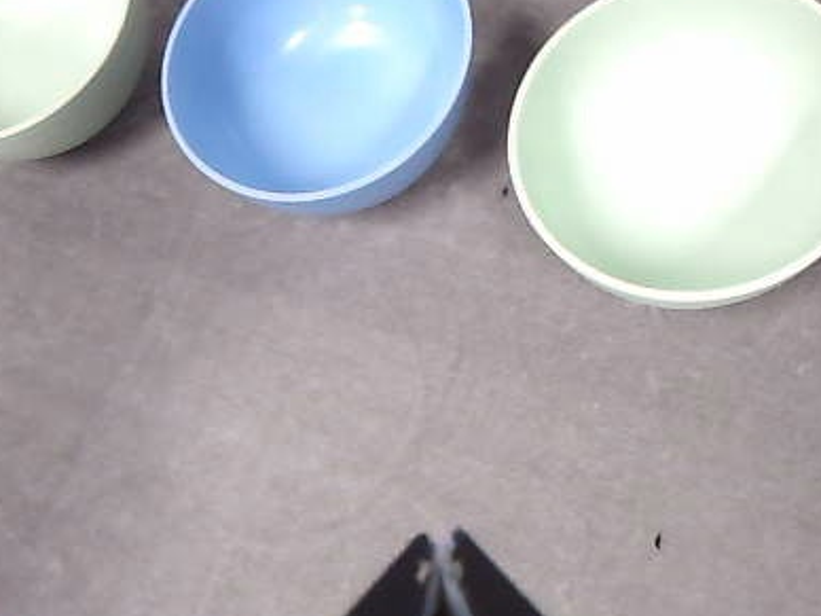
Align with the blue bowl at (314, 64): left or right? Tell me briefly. Left, that's it.
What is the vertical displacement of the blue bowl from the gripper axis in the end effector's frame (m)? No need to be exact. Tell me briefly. You need 0.04 m up.
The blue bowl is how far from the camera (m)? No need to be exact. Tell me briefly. 0.46 m, roughly.
